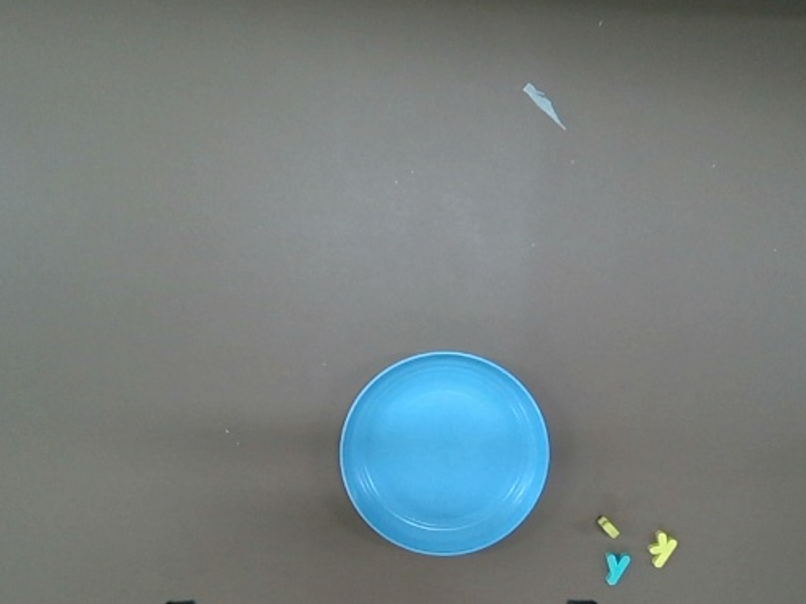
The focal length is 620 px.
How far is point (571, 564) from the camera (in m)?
0.629
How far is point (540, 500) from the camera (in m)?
0.621
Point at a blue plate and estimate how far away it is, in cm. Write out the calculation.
Pixel: (444, 444)
Opposite edges: (340, 454), (548, 454)
Size in the image = 548 - 340 = 208 px
Actual size ~ 19.7 cm
Depth = focal length * actual size / size in the image = 620 * 19.7 / 208 = 58.7 cm
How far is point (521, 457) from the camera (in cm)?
60.6
